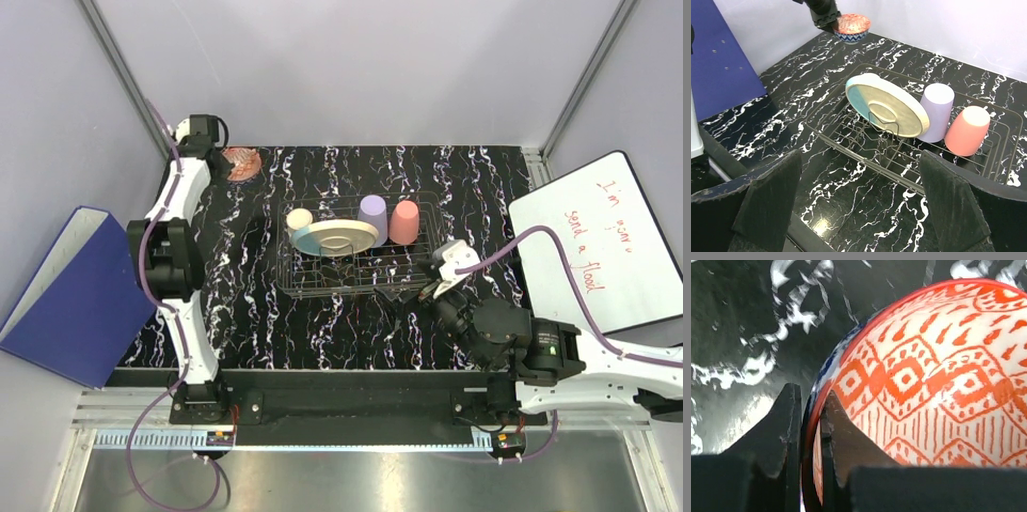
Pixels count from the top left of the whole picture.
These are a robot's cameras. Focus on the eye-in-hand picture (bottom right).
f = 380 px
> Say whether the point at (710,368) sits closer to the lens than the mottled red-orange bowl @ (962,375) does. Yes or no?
no
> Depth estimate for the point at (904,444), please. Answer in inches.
7.0
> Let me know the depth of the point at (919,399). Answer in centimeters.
17.9
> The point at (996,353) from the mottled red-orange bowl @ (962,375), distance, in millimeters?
17
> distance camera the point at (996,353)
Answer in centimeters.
16.7
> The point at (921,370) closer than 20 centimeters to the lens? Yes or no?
yes
